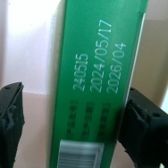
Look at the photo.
- Quick one: depth of point <138, 12> in centimeters? Just the number.
= 6.8
- What distance is the green box @ <97, 92> from the camera at in centimeters? Just the number.
= 8.0
- If I'm looking through this camera, how far away is point <18, 26> in centimeters? Just the number.
= 19.3
